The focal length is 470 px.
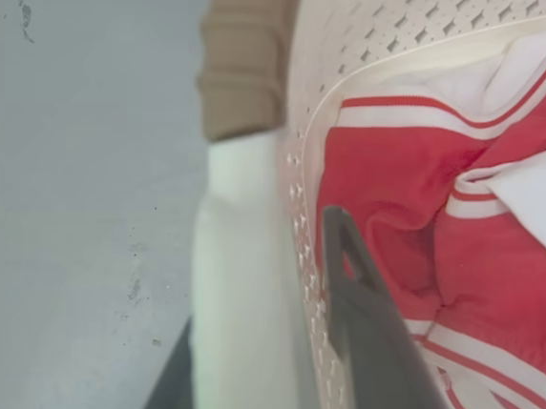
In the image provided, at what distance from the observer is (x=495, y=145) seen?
191 mm

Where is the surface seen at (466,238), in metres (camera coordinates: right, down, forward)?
(0.079, 0.014, 0.187)

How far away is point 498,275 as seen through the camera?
0.184m

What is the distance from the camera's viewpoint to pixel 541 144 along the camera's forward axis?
0.185 m

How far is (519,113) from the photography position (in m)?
0.189

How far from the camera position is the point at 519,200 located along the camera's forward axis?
0.562ft

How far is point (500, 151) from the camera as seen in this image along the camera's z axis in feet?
0.617

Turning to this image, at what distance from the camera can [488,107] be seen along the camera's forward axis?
0.195m

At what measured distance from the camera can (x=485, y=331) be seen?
7.54 inches

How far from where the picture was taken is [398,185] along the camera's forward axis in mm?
191
